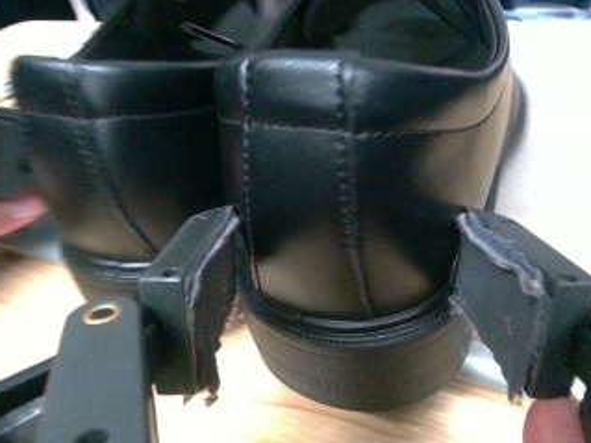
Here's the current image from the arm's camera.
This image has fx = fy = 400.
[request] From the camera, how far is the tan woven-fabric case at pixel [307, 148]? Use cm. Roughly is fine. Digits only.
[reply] not found
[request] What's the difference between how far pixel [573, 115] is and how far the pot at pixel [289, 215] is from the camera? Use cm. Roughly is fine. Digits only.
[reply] not found
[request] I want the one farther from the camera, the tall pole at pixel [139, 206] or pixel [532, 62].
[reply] tall pole not found
